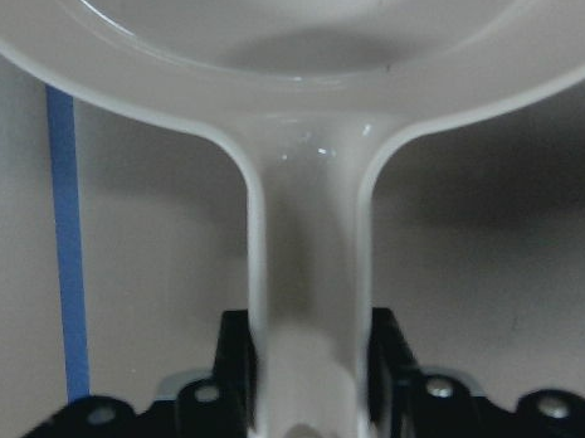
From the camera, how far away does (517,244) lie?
221mm

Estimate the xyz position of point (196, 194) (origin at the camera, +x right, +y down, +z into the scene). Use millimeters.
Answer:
(-35, -9, 216)

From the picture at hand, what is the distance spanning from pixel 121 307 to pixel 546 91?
0.169 m

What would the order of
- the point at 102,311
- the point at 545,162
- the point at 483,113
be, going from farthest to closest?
the point at 102,311 → the point at 545,162 → the point at 483,113

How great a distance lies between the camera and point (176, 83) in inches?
6.66

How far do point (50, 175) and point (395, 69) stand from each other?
0.129 metres

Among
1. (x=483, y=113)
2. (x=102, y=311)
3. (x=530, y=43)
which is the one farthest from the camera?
(x=102, y=311)

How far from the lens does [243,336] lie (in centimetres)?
14.1

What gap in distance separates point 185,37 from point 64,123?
60 millimetres

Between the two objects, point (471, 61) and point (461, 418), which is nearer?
point (461, 418)

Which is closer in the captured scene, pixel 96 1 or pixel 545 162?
pixel 96 1

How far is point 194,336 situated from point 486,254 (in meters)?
0.116

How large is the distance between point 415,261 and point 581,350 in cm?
7.5

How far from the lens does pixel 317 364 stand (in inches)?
6.08

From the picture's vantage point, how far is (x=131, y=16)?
0.179 metres

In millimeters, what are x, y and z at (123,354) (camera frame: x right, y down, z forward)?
(-68, 55, 238)

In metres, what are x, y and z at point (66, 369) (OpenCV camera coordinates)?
(-0.093, 0.062, 0.240)

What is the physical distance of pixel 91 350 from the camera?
0.237 m

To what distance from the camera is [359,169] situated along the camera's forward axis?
14.9 centimetres

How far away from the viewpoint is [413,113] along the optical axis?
0.151 meters

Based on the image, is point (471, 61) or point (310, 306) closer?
point (310, 306)

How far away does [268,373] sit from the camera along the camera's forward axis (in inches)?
5.99

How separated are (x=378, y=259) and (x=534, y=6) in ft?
0.329
